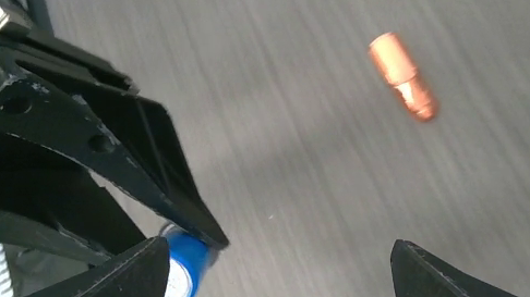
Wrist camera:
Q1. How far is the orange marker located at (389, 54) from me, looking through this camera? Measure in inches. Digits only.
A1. 14.4

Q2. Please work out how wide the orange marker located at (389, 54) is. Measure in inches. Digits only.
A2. 1.0

